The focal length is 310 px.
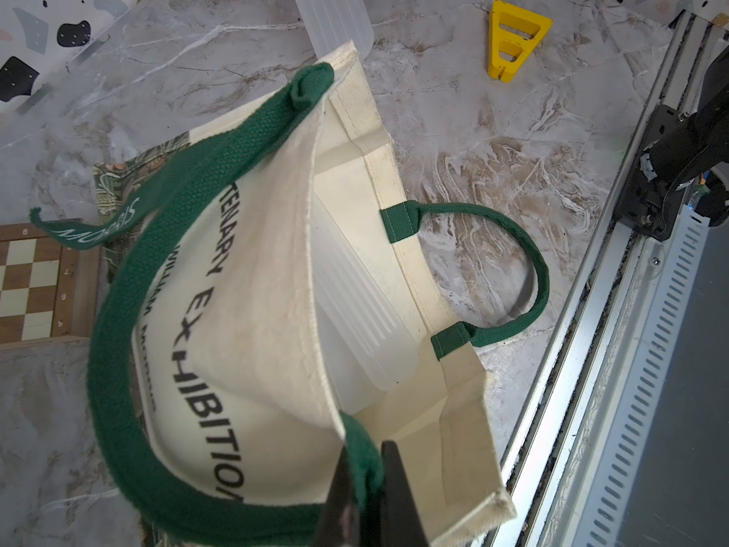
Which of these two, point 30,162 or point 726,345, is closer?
point 726,345

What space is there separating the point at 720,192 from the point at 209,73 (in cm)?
71.8

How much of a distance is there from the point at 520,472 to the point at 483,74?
1.630 ft

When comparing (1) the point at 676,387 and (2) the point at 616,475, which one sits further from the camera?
(1) the point at 676,387

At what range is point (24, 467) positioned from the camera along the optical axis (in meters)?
0.300

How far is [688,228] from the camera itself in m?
0.399

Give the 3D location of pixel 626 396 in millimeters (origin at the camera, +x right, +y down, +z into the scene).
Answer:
(299, 131, 334)

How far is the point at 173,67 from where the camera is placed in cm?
44.9

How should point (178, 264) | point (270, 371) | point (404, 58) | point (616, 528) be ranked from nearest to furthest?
point (270, 371), point (178, 264), point (616, 528), point (404, 58)

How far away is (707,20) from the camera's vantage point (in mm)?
504

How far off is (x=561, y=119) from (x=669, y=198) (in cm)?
17.2

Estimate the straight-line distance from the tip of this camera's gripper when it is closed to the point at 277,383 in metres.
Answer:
0.037

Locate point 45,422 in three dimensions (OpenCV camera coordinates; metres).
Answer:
(-0.318, 0.139, 0.313)

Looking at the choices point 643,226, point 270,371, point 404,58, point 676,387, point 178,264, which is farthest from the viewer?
point 404,58

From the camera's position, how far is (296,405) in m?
0.091

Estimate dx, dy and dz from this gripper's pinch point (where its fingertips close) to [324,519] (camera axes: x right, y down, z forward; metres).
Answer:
(-0.013, -0.002, -0.026)

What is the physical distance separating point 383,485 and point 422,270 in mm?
256

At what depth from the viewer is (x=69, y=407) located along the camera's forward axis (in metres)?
0.317

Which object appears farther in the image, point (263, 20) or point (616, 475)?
point (263, 20)

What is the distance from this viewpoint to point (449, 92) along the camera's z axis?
451mm

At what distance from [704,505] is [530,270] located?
0.288m

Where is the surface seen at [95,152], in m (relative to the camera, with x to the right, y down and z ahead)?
(-0.336, -0.142, 0.404)

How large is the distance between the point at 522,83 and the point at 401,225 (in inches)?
12.97

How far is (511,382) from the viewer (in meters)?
0.338

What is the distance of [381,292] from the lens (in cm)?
31.4

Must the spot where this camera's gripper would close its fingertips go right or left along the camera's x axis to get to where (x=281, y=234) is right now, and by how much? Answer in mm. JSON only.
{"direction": "left", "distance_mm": 34}

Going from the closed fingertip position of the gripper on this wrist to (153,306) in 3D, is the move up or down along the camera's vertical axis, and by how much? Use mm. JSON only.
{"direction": "up", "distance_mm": 38}
